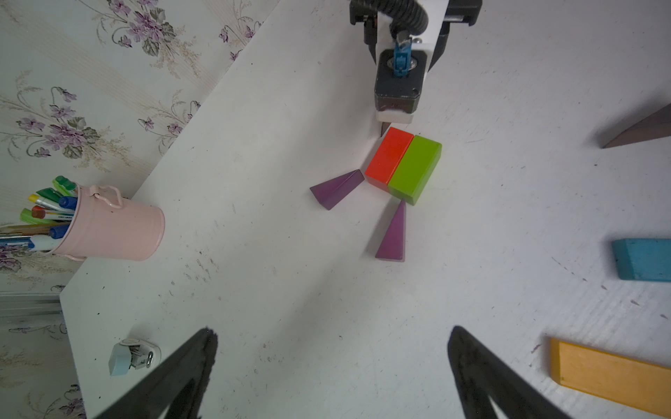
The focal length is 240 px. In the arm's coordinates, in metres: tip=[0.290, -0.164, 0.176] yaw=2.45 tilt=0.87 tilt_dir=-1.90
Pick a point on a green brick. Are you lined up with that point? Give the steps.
Green brick: at (418, 163)
Spot straight below the gripper: (394, 310)
Gap right in the image ≈ 0.040 m
Gap up in the image ≈ 0.134 m
Image right, in the arm's axes = (cos(yaw), sin(yaw)) = (cos(2.45), sin(2.45)) = (-0.770, 0.638)
Image up, in the arm's axes = (-sin(yaw), cos(yaw)) = (-0.638, -0.770)
Move = gap right * image right + gap up * image up = 0.040 * (-0.770, 0.638) + 0.134 * (-0.638, -0.770) = (-0.116, -0.078) m
New position = tip + move = (0.290, -0.164) + (-0.116, -0.078) = (0.174, -0.242) m
Length of the move = sqrt((-0.116)^2 + (-0.078)^2) = 0.140 m
Lined up (within 0.02 m)? 0.140 >= 0.02, so no
